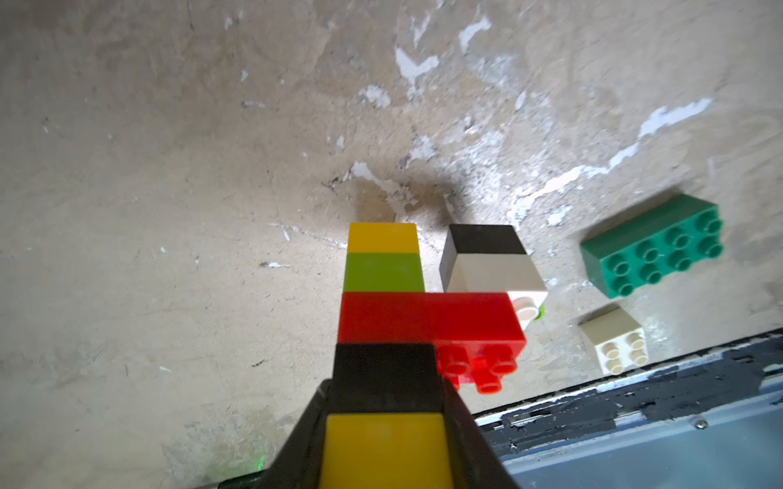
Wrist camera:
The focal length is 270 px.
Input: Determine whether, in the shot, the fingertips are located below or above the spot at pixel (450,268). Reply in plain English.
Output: In the shot, the fingertips are below the spot at pixel (450,268).
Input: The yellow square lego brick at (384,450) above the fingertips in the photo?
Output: No.
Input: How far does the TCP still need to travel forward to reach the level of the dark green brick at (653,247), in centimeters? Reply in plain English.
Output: Looking down the gripper's axis, the fingertips are behind the dark green brick at (653,247) by 7.2 centimeters.
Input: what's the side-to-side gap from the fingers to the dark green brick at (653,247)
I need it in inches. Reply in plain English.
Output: To be in line with the dark green brick at (653,247), the fingertips should slide 5.8 inches to the right.
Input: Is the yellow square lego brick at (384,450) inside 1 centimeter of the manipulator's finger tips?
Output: no
